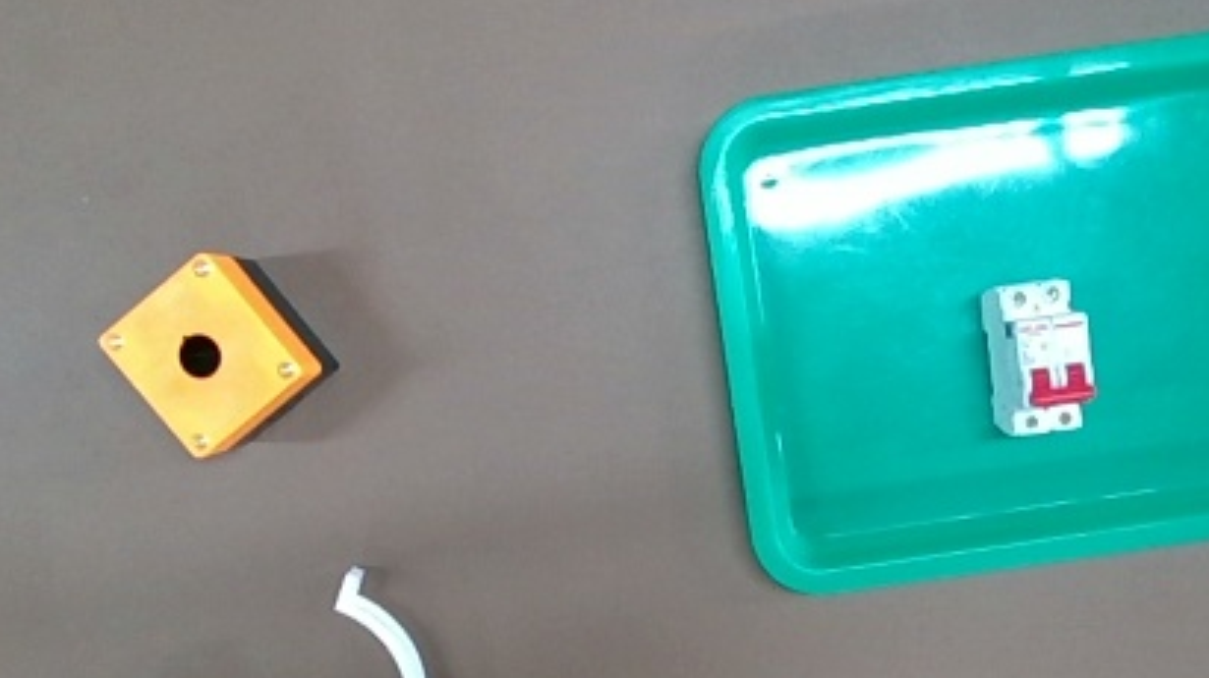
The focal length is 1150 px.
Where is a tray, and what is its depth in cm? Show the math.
Location: (877, 423)
Endpoints: (1007, 63), (1078, 559)
Apparent size = √((1078 − 1007)² + (559 − 63)²) = 501 px
Actual size ≈ 26.3 cm
Depth = focal length × actual size / apparent size = 1150 × 26.3 / 501 = 60.4 cm
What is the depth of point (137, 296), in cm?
62.0
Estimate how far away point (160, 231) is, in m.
0.616
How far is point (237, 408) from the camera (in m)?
0.566
